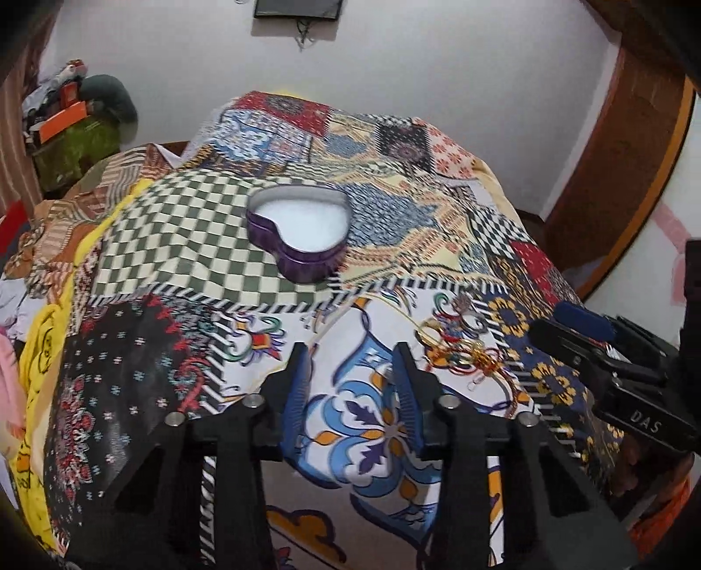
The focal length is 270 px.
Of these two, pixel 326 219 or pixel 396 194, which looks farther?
pixel 396 194

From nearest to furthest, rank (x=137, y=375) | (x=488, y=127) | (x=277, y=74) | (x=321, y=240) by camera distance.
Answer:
(x=137, y=375) → (x=321, y=240) → (x=277, y=74) → (x=488, y=127)

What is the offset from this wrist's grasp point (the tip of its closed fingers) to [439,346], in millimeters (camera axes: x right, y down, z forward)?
(57, 6, 33)

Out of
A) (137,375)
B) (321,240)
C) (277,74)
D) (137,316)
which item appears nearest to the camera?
(137,375)

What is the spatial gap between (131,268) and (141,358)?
0.103 metres

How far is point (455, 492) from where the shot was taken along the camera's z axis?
0.141 feet

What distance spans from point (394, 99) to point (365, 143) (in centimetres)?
85.5

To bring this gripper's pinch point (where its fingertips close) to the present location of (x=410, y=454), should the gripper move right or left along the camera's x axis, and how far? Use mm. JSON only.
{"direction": "right", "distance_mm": 27}

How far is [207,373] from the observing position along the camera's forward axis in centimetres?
13.9

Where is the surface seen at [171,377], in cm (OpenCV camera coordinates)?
(-10.7, 5.7, 12.8)

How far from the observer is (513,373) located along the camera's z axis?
0.150m

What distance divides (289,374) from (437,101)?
62.81 inches

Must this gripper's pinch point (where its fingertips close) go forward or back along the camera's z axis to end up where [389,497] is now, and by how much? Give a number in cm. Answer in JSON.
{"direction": "back", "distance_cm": 4.5}

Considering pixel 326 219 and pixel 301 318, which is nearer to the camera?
pixel 301 318

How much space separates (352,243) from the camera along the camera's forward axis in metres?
0.265

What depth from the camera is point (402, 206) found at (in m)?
0.324

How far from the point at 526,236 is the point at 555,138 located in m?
1.799

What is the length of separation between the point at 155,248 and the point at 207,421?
0.631ft

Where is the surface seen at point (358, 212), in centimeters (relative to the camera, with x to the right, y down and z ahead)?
(0.8, -7.9, 29.7)

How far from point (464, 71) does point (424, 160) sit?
1.044m

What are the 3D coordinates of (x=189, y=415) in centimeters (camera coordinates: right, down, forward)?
(-8.9, 7.3, 11.6)

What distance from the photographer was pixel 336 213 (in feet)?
0.803

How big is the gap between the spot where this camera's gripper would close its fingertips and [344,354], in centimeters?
2.0

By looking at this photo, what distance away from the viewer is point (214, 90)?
3.260 ft

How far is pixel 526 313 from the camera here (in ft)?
0.679

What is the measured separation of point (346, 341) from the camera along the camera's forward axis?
0.156m

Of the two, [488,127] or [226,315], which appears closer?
[226,315]
